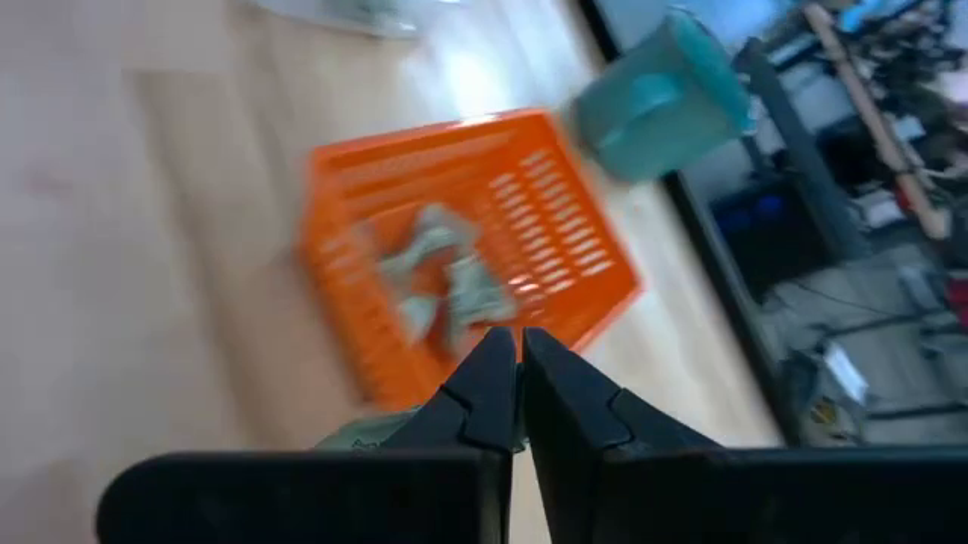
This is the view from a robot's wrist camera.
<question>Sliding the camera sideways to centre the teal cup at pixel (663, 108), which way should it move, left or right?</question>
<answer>Right.</answer>
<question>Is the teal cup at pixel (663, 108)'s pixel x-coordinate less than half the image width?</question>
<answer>No.</answer>
